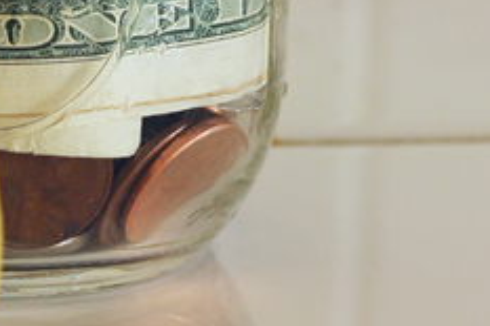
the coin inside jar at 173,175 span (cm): 2.2
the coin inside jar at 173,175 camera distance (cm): 45.2
